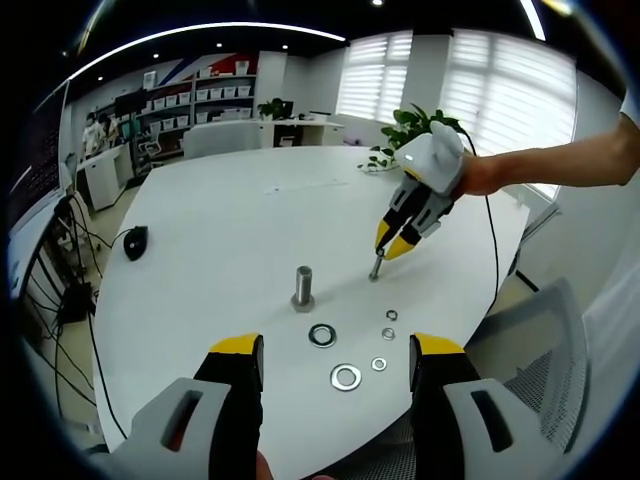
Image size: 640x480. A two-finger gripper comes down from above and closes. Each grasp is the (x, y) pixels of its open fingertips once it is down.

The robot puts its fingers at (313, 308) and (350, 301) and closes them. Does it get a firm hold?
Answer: No

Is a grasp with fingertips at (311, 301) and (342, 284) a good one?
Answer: No

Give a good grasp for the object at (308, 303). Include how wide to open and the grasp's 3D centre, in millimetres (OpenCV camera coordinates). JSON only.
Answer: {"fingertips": [[284, 278], [324, 298]], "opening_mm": 62, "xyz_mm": [-34, 57, 270]}

